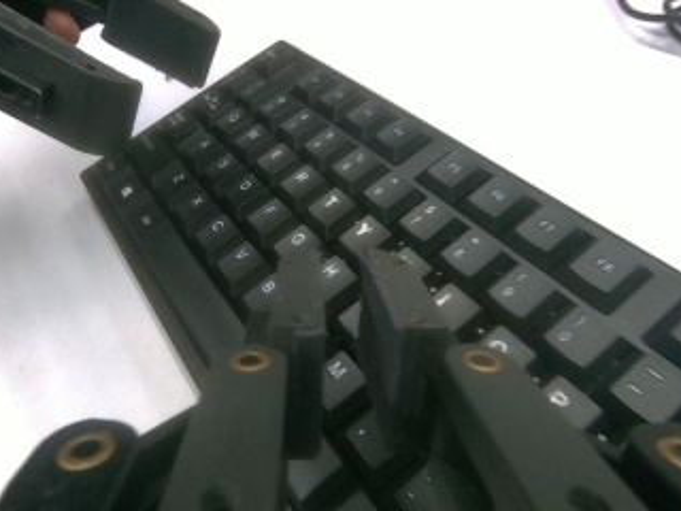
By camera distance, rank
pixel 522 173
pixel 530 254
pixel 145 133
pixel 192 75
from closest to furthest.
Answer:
pixel 530 254 < pixel 192 75 < pixel 522 173 < pixel 145 133

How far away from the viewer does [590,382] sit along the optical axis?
0.399 ft

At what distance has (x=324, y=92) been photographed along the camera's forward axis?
0.212m

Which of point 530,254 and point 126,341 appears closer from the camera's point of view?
point 530,254

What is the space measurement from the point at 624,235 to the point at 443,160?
0.218ft

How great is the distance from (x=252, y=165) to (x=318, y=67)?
66 millimetres

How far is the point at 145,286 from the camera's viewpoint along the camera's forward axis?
171 mm

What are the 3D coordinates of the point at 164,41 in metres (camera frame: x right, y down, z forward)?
(-0.065, -0.079, 0.164)

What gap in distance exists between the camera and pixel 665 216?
0.170m

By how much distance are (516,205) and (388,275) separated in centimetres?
8.1

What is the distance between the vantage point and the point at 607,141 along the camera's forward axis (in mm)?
193

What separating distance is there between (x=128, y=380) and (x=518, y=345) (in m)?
0.133

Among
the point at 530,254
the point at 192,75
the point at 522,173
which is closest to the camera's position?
the point at 530,254

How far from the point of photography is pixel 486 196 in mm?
157

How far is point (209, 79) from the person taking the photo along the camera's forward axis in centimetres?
26.9

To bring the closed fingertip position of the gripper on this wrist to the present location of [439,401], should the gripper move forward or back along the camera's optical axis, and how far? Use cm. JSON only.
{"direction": "back", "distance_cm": 4.1}

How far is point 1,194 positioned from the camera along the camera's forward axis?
0.241 meters

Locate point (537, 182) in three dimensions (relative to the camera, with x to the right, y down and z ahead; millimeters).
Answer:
(76, -29, 188)

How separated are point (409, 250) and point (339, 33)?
0.585 ft

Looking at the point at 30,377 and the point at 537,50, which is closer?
the point at 30,377

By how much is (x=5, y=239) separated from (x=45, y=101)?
0.490 feet

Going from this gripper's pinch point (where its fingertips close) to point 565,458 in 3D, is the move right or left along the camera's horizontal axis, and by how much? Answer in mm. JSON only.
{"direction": "right", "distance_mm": 26}

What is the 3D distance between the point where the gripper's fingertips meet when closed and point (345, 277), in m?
0.038

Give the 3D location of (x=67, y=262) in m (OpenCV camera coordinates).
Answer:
(-0.127, 0.003, 0.203)

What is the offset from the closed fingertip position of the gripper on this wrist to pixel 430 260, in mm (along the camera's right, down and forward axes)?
(30, -5, 40)

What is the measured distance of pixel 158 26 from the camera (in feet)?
0.529

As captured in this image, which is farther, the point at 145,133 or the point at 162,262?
the point at 145,133
